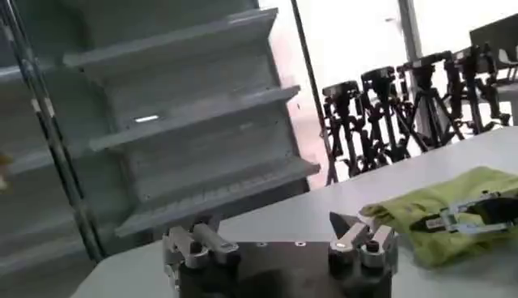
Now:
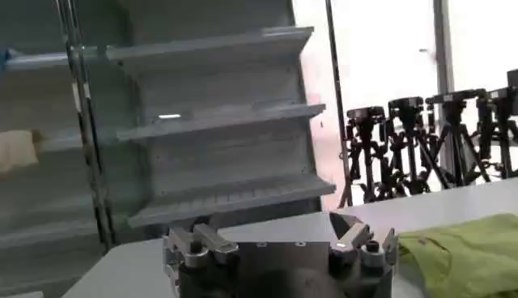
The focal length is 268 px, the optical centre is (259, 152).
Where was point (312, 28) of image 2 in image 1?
[276, 10]
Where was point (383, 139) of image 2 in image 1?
[360, 113]
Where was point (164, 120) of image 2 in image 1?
[139, 123]
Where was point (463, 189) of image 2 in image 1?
[440, 150]
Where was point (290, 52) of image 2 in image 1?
[258, 36]
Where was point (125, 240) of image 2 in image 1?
[114, 250]
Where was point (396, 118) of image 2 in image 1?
[371, 90]
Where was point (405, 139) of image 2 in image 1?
[381, 110]
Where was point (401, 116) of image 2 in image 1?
[375, 87]
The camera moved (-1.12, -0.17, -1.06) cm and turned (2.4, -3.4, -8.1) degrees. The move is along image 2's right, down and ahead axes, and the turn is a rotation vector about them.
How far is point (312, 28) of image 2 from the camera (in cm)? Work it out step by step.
Match in image 1: (276, 10)
Lens distortion: small
Corrected for the turn = (276, 10) rotated by (-2.4, 3.4, 8.1) degrees = (310, 28)
Shift in x = 310 − 312 = -2 px, too small to triangulate
Depth by eye ≈ 119.2 cm
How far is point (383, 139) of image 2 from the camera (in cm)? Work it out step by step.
Match in image 1: (360, 113)
Lens distortion: small
Corrected for the turn = (360, 113) rotated by (-2.4, 3.4, 8.1) degrees = (382, 140)
Shift in x = 382 − 383 = -1 px, too small to triangulate
Depth by eye ≈ 122.6 cm
